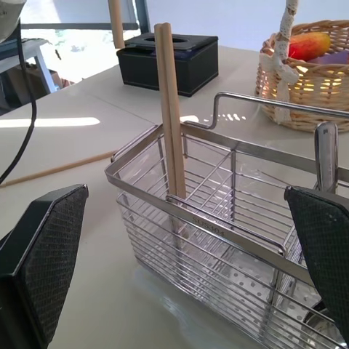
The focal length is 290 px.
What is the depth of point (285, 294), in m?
0.171
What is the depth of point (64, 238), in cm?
8.0
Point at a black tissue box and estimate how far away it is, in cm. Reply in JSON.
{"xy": [199, 64], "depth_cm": 59.6}
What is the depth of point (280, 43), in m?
0.404
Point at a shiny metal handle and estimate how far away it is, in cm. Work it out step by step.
Position in the image: (325, 156)
Opposite edges: (314, 157), (337, 157)
Size in the image = 337 - 314 = 23 px
Actual size ~ 1.4 cm
Depth = focal length * actual size / size in the image = 290 * 1.4 / 23 = 17.7 cm
